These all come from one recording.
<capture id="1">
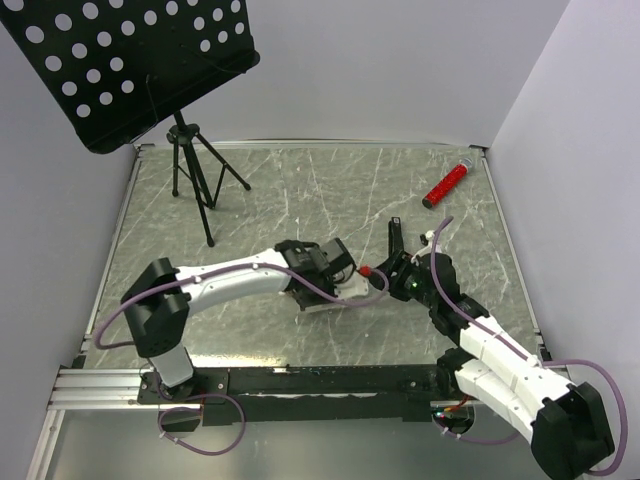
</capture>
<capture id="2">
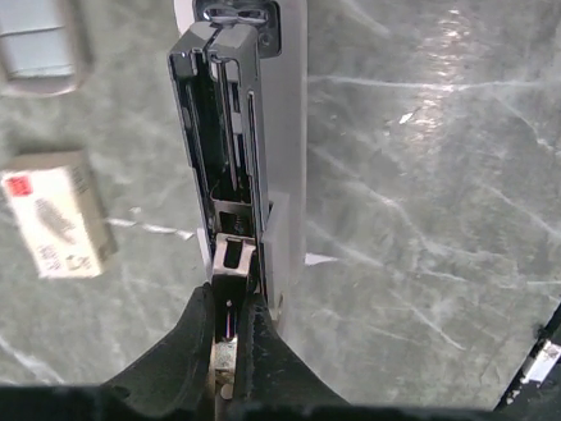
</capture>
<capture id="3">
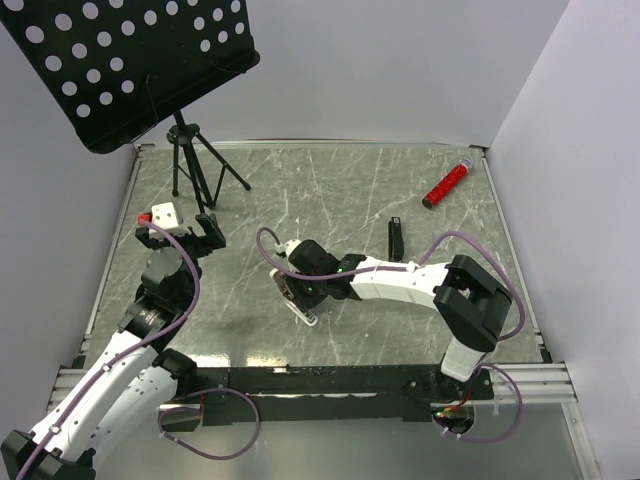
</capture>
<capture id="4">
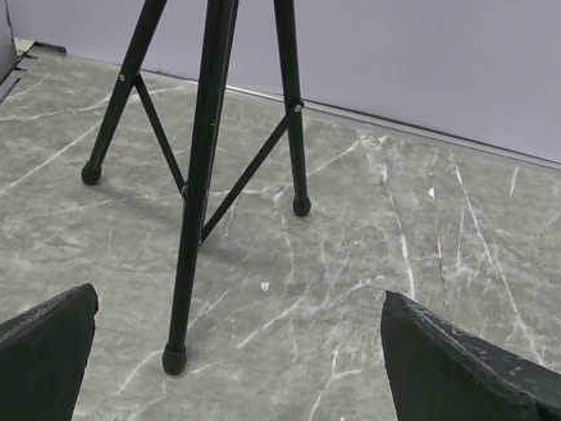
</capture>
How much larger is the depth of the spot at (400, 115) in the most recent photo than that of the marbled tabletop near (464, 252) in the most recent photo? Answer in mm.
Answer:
146
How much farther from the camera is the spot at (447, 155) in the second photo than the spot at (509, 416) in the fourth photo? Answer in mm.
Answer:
122
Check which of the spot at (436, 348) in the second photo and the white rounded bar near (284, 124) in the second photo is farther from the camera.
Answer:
spot at (436, 348) in the second photo
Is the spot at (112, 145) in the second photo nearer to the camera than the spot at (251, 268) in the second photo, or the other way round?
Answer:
spot at (251, 268) in the second photo
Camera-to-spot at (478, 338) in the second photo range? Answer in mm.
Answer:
240
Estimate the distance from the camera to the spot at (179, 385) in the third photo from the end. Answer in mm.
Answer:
76
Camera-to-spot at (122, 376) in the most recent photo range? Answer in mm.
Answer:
378
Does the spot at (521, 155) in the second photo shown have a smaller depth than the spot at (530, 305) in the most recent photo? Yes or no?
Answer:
Yes.
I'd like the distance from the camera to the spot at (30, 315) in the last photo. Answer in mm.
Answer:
113
